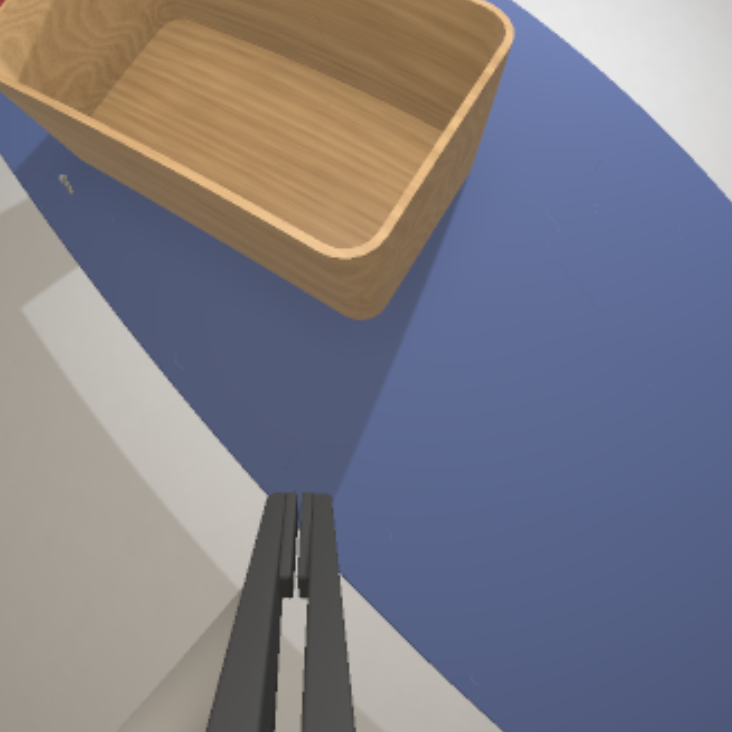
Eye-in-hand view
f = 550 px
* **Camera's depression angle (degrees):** 85
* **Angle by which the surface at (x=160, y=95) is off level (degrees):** 0
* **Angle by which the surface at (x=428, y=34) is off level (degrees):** 90
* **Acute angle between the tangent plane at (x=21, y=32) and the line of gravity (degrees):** 0
